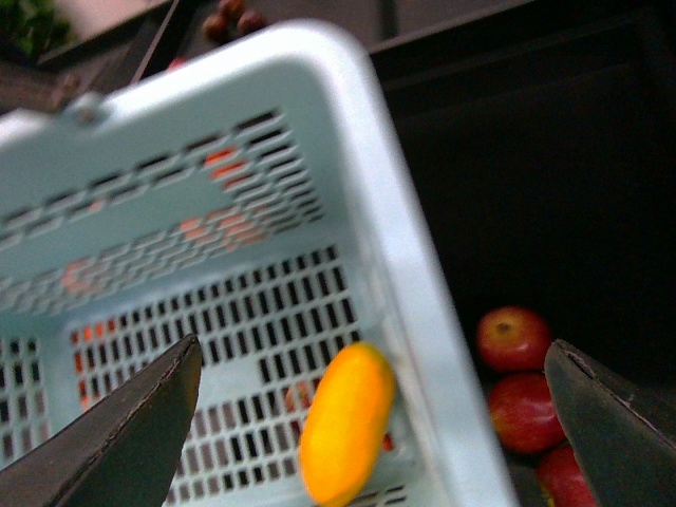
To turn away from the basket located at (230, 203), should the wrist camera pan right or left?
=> right
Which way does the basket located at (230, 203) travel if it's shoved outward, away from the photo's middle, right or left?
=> left
